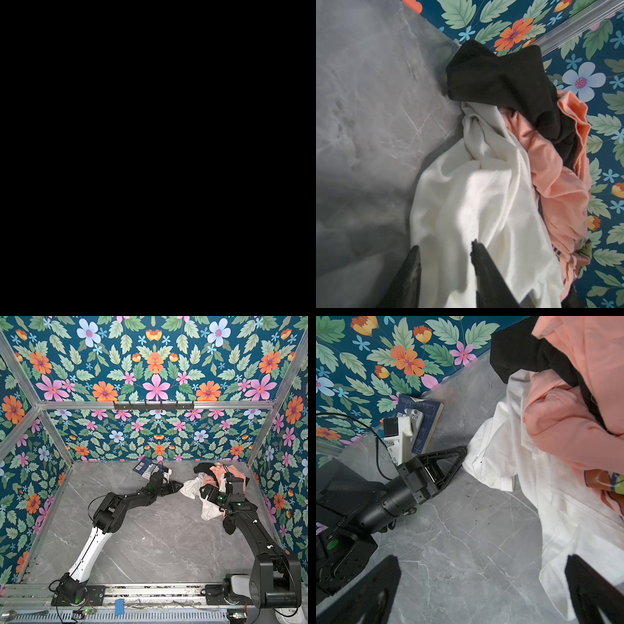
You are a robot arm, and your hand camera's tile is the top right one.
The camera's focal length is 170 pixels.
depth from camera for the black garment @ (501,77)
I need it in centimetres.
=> 16 cm
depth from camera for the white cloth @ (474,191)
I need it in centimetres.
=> 12 cm
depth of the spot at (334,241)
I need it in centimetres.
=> 7 cm
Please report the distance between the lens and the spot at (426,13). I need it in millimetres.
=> 248 mm
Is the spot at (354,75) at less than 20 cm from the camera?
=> yes
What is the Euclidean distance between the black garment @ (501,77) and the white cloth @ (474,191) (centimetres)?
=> 10 cm
